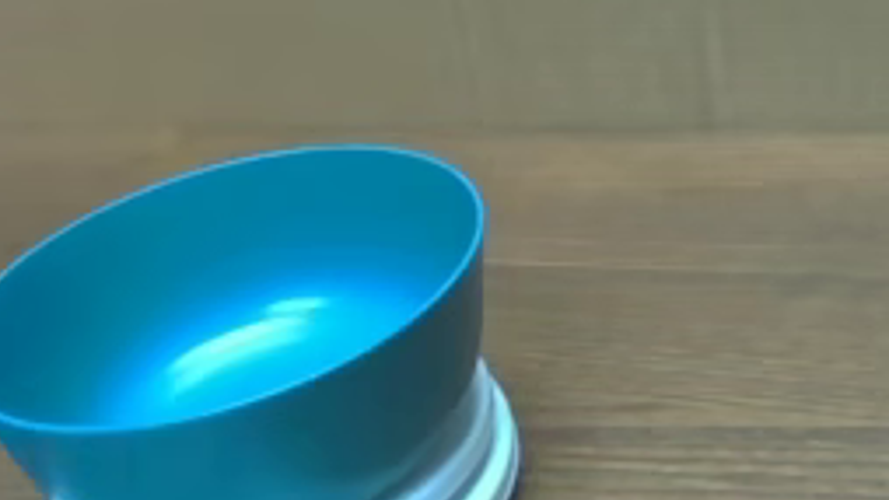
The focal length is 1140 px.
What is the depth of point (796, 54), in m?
0.617
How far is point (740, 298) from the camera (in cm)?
48.4
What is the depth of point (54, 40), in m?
0.812
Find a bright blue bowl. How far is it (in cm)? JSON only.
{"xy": [215, 351], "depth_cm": 42.2}
